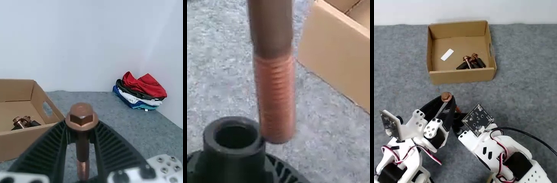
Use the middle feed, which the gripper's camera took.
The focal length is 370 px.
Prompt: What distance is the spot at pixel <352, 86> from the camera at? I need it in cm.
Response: Its depth is about 30 centimetres.

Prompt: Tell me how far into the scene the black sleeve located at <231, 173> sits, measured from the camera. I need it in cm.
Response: Roughly 11 centimetres from the viewpoint.

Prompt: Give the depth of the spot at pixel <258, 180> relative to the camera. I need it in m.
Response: Roughly 0.12 metres from the viewpoint.

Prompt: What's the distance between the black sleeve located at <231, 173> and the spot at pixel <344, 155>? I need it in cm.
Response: It comes to 18 centimetres.

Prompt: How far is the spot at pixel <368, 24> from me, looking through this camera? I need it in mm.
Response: Around 370 millimetres.

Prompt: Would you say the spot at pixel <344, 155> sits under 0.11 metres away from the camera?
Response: no

